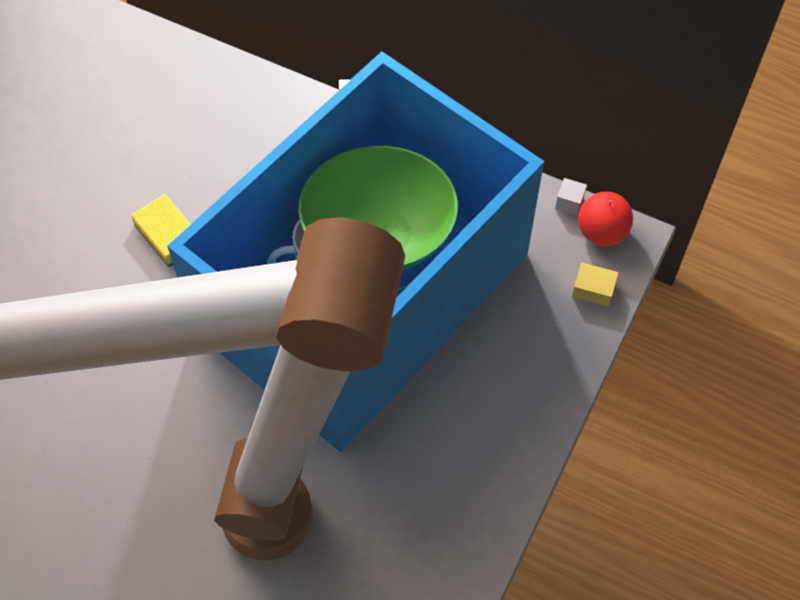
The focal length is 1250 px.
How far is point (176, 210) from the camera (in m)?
1.701
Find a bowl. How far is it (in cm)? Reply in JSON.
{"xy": [385, 196], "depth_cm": 161.7}
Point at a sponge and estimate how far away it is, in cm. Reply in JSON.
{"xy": [160, 225], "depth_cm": 168.9}
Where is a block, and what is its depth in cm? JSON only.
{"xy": [570, 197], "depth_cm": 170.6}
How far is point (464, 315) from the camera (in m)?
1.632
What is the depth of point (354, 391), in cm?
145.6
